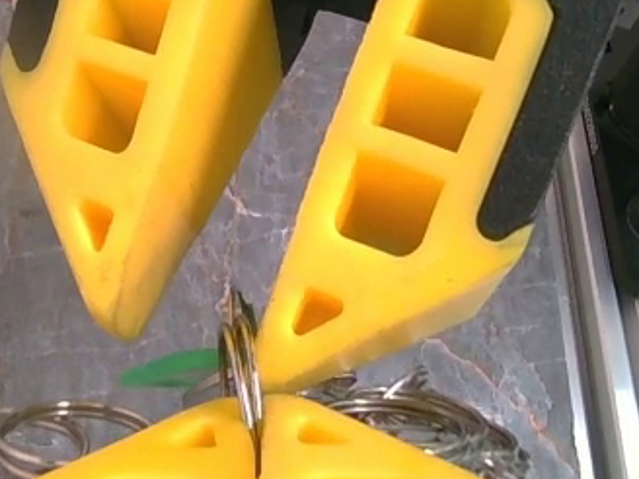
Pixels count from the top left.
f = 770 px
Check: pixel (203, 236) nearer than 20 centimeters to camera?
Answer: No
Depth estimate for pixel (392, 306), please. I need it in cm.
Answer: 9.0
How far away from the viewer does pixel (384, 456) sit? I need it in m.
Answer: 0.079
